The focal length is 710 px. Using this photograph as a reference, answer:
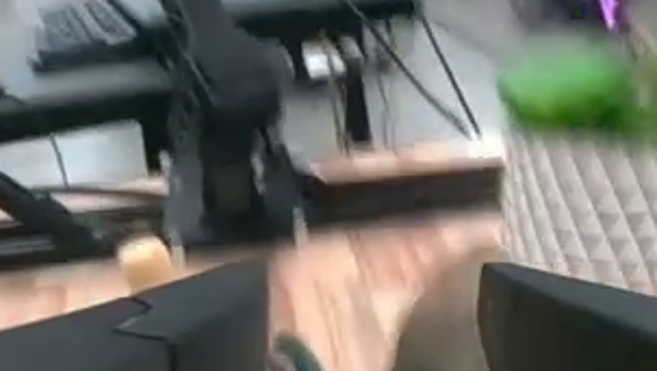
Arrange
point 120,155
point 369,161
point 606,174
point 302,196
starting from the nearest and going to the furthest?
point 606,174
point 302,196
point 369,161
point 120,155

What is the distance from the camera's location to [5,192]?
57.5 centimetres

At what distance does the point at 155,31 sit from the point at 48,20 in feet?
1.204

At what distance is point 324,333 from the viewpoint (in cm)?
49.6

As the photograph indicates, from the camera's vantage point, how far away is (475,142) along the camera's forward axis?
2.618ft

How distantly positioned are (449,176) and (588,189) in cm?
24.8

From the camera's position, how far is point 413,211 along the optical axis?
2.139 ft

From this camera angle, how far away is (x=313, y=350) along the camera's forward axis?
47.8 centimetres

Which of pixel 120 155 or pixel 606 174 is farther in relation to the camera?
pixel 120 155

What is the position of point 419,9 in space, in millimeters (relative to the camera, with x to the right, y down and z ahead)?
(132, -256, 1025)

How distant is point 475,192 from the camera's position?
666 mm

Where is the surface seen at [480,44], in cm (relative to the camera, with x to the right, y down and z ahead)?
(99.0, -92.3, 460.9)

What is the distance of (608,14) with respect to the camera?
4.893 meters

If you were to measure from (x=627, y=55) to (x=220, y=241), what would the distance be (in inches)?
13.84

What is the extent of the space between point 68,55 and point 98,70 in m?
0.057

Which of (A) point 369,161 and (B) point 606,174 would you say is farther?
(A) point 369,161

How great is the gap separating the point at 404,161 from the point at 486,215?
0.130m

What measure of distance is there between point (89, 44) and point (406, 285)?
0.656 metres

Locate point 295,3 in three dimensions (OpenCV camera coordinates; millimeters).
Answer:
(-46, -255, 981)

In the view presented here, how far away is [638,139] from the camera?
0.454m

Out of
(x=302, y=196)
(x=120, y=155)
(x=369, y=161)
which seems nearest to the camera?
(x=302, y=196)

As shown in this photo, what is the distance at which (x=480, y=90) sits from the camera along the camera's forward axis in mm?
3583
